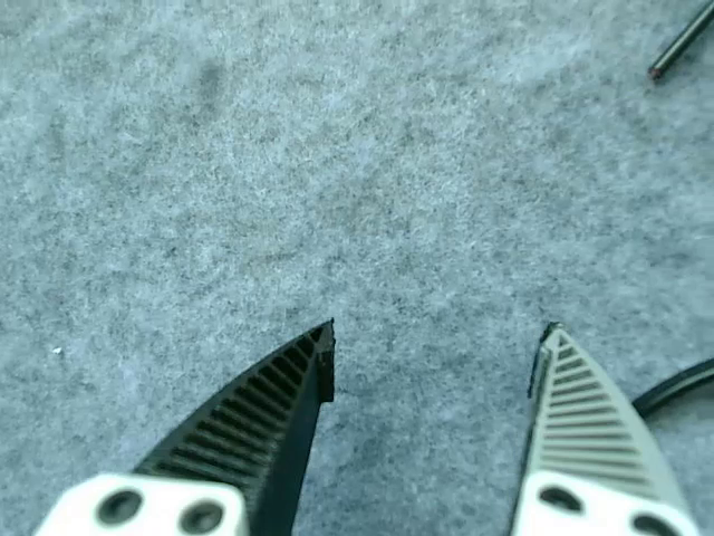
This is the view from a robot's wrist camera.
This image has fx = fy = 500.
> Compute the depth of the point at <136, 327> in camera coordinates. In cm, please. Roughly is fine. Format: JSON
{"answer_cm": 15}
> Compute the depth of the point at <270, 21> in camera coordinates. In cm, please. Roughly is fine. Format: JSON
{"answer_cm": 14}
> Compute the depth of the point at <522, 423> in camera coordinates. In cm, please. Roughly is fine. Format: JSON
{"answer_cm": 12}
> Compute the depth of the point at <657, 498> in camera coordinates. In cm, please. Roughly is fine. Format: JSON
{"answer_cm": 8}
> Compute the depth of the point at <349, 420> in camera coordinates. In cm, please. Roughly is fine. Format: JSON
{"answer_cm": 13}
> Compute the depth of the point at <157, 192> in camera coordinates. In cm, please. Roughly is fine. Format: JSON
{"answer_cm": 15}
